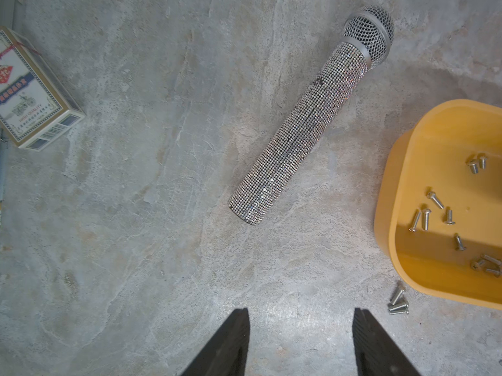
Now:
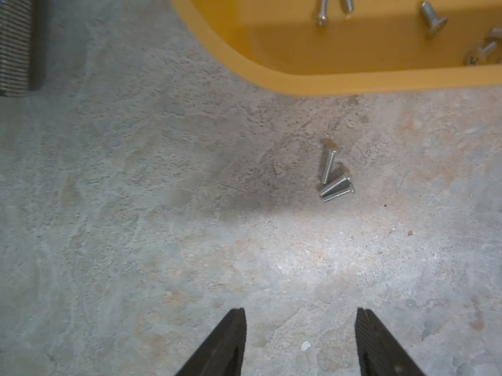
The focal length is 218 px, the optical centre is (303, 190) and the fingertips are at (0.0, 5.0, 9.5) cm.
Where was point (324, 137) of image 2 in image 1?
[397, 279]
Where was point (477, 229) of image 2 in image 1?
[465, 349]
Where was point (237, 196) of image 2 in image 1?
[343, 298]
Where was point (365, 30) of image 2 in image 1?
[430, 238]
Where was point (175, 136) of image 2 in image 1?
[321, 257]
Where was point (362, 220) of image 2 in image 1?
[406, 329]
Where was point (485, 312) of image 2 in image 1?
out of view
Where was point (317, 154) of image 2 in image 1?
[392, 287]
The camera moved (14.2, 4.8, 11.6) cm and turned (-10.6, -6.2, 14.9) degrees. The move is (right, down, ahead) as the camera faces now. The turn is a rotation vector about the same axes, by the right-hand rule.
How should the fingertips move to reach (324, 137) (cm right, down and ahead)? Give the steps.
In image 1: (397, 279)
Lens distortion: small
With the camera's turn undone = (397, 279) rotated by (10.6, 6.2, -14.9) degrees = (436, 209)
Disparity in x = 436 - 324 = 112 px
Pixels from centre = 436 - 303 = 133 px
Depth = (focal length * move right - pixels from centre * move ahead) / disparity = (218 * 14.2 - 133 * 11.6) / 112 = (3095.6 - 1542.8) / 112 = 1552.8 / 112 = 13.9 cm
Right of the camera: about 1.3 cm
Down from the camera: about -3.2 cm
From the fingertips = (right, down, depth) - fingertips = (1.3, -3.2, 13.9) - (0.0, 5.0, 9.5) = (1.3, -8.2, 4.4) cm
Between the fingers? no
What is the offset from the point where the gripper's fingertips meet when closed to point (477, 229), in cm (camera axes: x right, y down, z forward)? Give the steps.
In image 1: (465, 349)
Lens distortion: small
With the camera's turn undone = (465, 349) rotated by (10.6, 6.2, -14.9) degrees = (518, 258)
Disparity in x = 518 - 477 = 41 px
Pixels from centre = 518 - 303 = 215 px
Depth = (focal length * move right - pixels from centre * move ahead) / disparity = (218 * 14.2 - 215 * 11.6) / 41 = (3095.6 - 2494) / 41 = 601.6 / 41 = 14.7 cm
Right of the camera: about 11.7 cm
Down from the camera: about 2.4 cm
From the fingertips = (right, down, depth) - fingertips = (11.7, 2.4, 14.7) - (0.0, 5.0, 9.5) = (11.7, -2.6, 5.2) cm
Between the fingers? no
